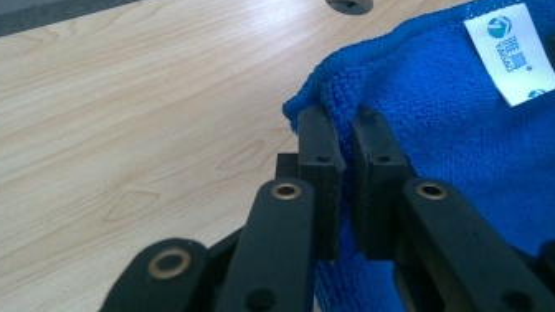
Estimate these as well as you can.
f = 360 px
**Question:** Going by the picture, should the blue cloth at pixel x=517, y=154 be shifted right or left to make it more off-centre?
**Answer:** right

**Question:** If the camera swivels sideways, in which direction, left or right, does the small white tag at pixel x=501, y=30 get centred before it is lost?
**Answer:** right

